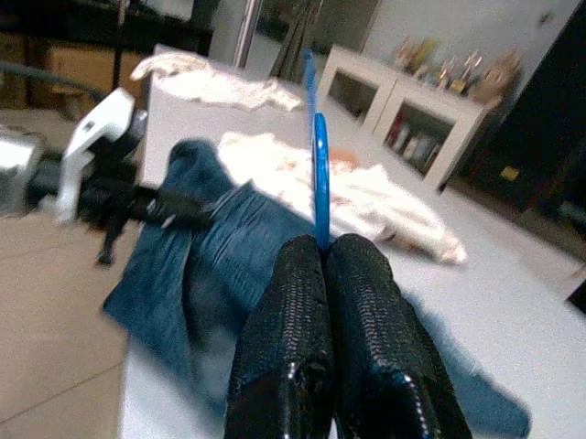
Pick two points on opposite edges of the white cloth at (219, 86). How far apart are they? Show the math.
Actual span: about 45.5 cm
Endpoints: (139, 63), (294, 108)
Span in the image = sqrt((294 - 139)^2 + (108 - 63)^2) = 161 px
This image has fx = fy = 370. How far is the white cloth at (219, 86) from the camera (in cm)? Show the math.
Depth = focal length * actual span / span in the image = 370 * 45.5 / 161 = 104.6 cm
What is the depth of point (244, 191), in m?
0.350
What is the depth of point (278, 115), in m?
1.048
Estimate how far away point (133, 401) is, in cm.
27.2
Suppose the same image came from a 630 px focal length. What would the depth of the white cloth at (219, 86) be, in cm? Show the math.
Depth = focal length * actual span / span in the image = 630 * 45.5 / 161 = 178.0 cm
